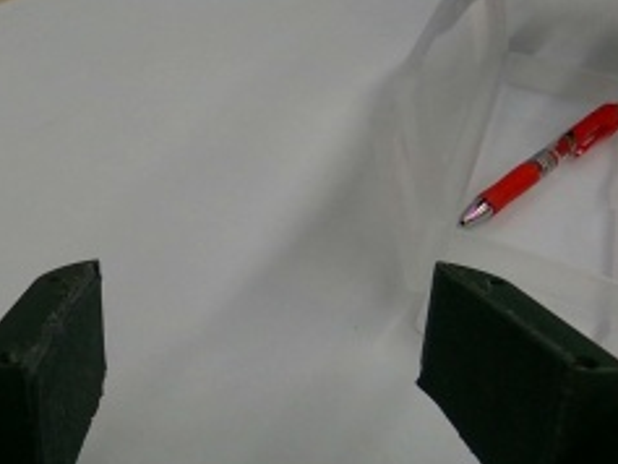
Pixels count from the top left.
direct distance the pen at (541, 165)–the box at (449, 95): 69 mm
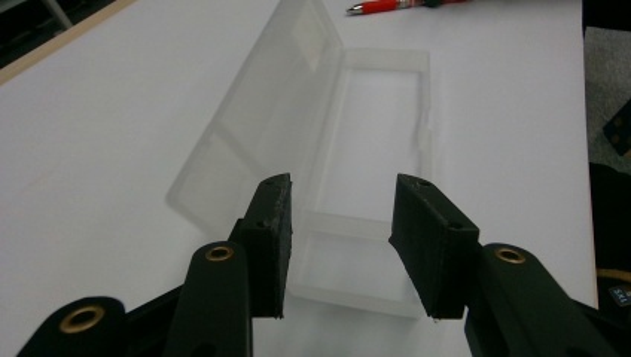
direct distance the spot at (51, 277)–the spot at (218, 277): 196 mm
